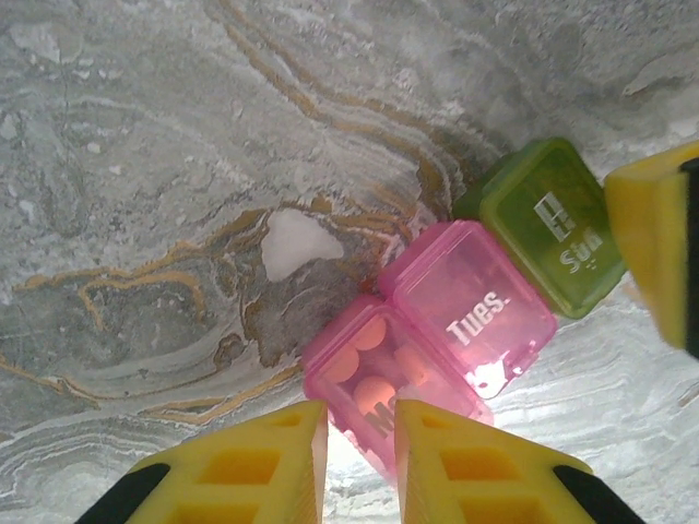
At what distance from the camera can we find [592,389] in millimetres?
140

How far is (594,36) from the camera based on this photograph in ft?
0.411

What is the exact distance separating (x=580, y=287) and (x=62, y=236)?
0.420 feet

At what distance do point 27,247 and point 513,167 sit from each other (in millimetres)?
120

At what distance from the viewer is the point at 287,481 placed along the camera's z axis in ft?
0.203

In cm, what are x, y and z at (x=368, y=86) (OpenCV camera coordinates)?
(0.4, -4.7, 11.4)

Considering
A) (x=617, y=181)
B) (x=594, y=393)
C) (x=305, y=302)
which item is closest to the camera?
(x=617, y=181)

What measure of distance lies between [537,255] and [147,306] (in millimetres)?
98

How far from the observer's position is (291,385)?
11.9 centimetres

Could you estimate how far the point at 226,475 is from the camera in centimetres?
7.0

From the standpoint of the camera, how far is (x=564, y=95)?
126 millimetres

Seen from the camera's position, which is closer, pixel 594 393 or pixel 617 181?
pixel 617 181

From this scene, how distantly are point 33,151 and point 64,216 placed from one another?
1.7 centimetres

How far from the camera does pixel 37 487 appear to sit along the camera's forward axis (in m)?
0.109

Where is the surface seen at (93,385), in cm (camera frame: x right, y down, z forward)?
(-6.7, 3.2, 10.9)

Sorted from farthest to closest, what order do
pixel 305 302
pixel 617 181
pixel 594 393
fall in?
pixel 594 393 → pixel 305 302 → pixel 617 181

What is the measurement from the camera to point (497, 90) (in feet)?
0.398

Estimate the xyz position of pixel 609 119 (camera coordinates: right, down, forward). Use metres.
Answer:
(0.078, -0.044, 0.130)

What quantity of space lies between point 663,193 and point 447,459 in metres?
0.056

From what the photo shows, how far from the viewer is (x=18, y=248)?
0.102 metres

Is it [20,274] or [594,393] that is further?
[594,393]

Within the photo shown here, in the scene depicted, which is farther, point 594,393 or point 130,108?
point 594,393

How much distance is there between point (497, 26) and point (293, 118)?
0.208 feet
